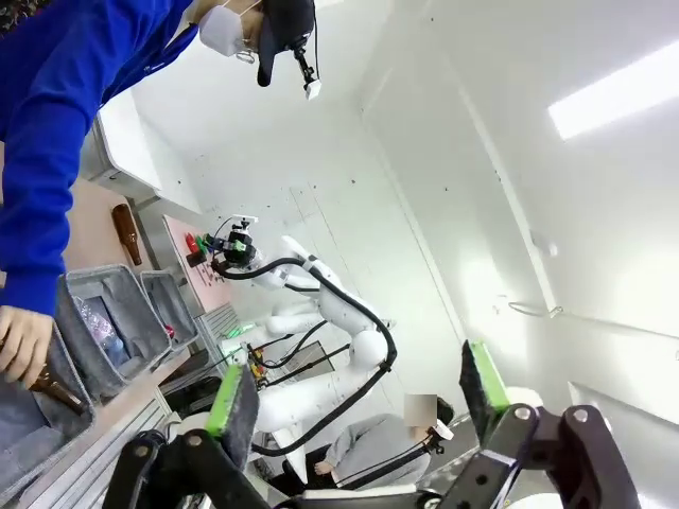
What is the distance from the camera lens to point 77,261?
0.562 meters

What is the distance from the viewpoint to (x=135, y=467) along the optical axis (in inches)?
3.09

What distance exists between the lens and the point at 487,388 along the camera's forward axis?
0.112 meters

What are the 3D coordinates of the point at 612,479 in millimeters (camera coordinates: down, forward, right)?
(50, 61, 62)

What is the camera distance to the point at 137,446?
8.6 cm

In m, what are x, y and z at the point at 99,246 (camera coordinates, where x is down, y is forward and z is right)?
(-0.027, 0.651, -0.470)

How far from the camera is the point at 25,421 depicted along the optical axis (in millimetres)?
303

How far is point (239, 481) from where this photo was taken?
0.079 m

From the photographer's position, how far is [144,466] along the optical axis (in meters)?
0.079

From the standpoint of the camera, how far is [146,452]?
0.084 m

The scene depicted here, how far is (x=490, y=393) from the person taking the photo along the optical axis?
0.356ft

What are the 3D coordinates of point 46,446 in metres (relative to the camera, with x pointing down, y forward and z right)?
(0.223, 0.322, -0.350)
